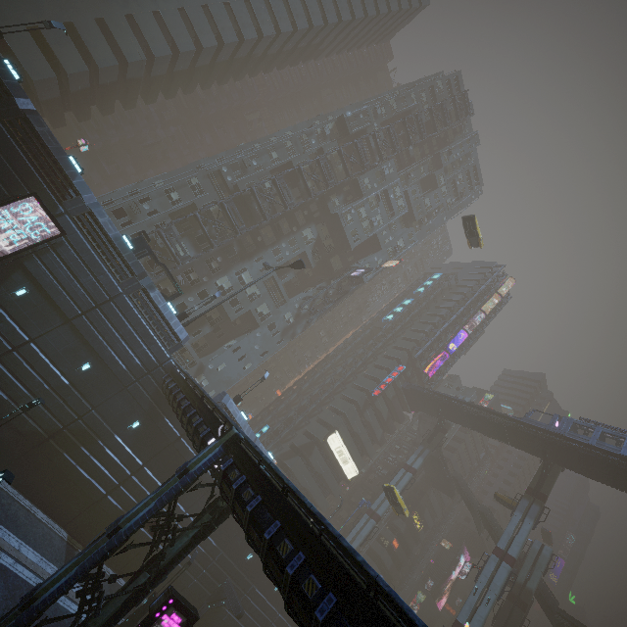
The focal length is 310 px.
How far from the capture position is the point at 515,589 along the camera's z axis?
41.1 meters

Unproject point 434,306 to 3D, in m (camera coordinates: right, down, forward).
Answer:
(26.75, -1.62, 69.31)

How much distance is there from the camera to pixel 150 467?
2483 cm

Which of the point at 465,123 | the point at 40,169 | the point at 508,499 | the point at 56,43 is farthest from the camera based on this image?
the point at 465,123

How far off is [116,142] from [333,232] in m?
45.8

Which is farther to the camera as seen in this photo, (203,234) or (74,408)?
(203,234)

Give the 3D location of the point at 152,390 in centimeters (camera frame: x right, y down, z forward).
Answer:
(-1243, 593, 2417)

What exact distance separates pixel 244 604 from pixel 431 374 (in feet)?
148

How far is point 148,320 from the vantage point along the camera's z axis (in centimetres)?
2386

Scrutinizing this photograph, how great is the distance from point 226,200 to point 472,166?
5951cm

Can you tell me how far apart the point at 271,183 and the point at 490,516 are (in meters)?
60.9

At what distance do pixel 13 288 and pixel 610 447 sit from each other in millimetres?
57340

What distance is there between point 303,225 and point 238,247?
10.8 m

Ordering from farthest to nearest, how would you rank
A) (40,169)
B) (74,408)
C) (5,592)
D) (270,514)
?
(74,408), (40,169), (5,592), (270,514)

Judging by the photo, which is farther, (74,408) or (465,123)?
(465,123)

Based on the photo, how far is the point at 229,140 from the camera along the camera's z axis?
71562 millimetres

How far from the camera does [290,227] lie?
45.7m

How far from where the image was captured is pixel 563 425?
131 ft

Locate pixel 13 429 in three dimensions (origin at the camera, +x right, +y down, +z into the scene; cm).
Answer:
(-1914, 740, 1998)

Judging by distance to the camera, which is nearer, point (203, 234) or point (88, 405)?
point (88, 405)

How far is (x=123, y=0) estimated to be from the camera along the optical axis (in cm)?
3219

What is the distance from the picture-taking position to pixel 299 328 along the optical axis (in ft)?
158

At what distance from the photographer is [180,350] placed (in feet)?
130
